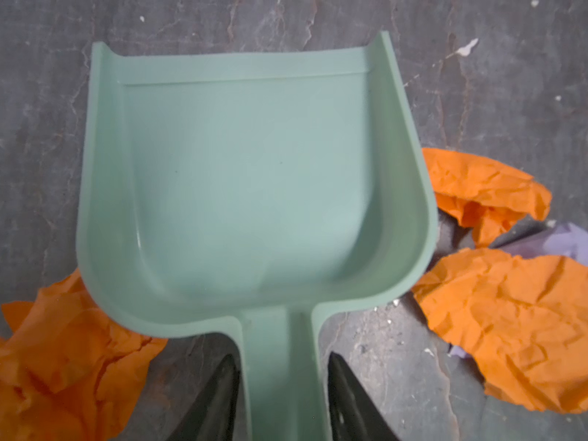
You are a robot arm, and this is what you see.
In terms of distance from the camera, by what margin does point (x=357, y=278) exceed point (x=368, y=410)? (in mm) 52 mm
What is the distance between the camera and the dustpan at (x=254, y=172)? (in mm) 122 mm
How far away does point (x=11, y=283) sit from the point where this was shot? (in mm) 107 mm
